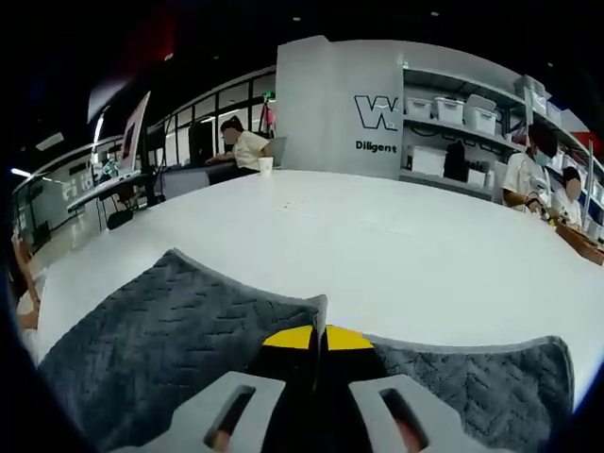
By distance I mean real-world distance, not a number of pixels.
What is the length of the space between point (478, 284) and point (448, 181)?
1907 millimetres

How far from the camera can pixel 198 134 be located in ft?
6.905

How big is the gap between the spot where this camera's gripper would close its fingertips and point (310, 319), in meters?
0.029

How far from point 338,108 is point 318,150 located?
0.650 m

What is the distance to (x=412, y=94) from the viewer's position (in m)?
1.706

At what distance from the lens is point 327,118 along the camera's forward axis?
2.263 metres

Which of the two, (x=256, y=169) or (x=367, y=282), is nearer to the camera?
(x=367, y=282)

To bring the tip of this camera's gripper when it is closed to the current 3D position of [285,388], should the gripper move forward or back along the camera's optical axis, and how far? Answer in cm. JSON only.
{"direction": "back", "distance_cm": 7.5}

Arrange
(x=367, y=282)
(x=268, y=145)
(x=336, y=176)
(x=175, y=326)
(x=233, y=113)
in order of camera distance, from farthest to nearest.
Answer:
(x=233, y=113) → (x=268, y=145) → (x=336, y=176) → (x=367, y=282) → (x=175, y=326)

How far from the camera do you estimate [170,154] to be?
4332mm

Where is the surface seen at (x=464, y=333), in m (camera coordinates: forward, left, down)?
(0.123, -0.135, 0.087)

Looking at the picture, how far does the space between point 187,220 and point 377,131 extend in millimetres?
2460

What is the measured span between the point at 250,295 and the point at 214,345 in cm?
6.0

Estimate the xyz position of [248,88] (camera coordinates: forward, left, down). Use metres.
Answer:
(3.035, 1.302, -2.978)

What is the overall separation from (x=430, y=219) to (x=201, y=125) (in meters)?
2.848

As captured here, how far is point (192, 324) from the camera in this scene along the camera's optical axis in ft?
0.426

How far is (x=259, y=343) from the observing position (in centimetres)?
12.3

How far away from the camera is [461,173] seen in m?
1.652

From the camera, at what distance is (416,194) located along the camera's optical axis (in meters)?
0.593

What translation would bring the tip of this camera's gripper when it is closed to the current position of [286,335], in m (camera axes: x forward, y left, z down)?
(-0.037, 0.025, -0.005)

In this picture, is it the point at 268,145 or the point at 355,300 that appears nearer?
the point at 355,300

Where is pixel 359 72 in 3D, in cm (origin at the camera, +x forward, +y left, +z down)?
(187.0, -58.8, -211.5)

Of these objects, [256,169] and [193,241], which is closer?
[193,241]

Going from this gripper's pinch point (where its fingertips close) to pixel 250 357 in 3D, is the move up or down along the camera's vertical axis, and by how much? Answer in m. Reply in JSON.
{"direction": "down", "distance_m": 0.027}

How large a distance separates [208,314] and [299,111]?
2.762 meters

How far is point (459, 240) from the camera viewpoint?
29.2 centimetres

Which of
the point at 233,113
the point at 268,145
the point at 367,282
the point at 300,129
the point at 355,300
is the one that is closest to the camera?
the point at 355,300
